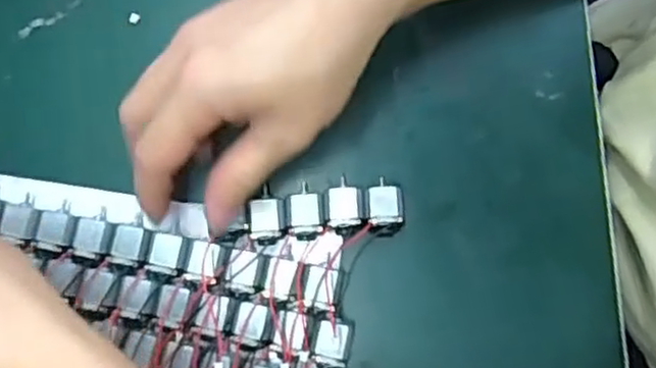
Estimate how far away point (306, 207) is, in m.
0.35
